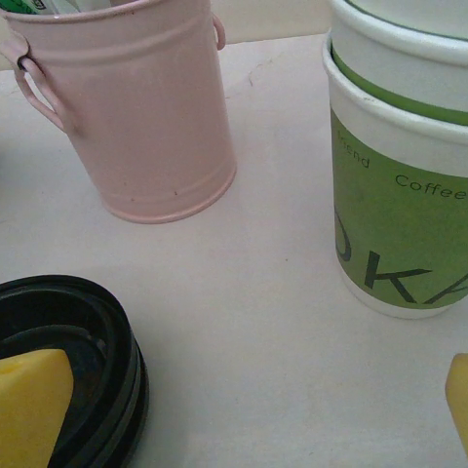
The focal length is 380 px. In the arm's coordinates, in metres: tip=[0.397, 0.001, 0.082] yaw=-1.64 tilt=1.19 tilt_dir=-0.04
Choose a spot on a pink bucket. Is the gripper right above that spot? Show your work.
Pink bucket: at (127, 75)
Where the gripper would land: (272, 440)
Gap right in the image ≈ -0.053 m
Gap up in the image ≈ 0.116 m
Image right, in the arm's axes = (cos(yaw), sin(yaw)) = (cos(-1.64), sin(-1.64)) = (-0.069, -0.998)
Image up, in the arm's axes = (-sin(yaw), cos(yaw)) = (0.998, -0.069)
Move = gap right × image right + gap up × image up = -0.053 × (-0.069, -0.998) + 0.116 × (0.998, -0.069) = (0.119, 0.045) m
Target = tip + move = (0.397, 0.001) + (0.119, 0.045) = (0.516, 0.046) m
Distance to move = √(0.119² + 0.045²) = 0.127 m
Lined up (within 0.02 m)? 0.127 ≥ 0.02, so no
